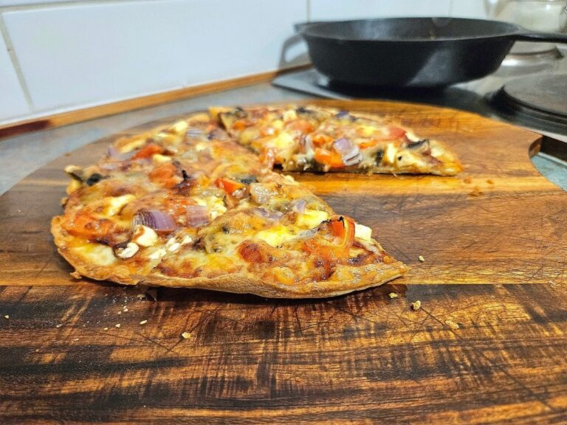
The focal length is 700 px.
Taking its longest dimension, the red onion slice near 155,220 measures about 2.5cm.
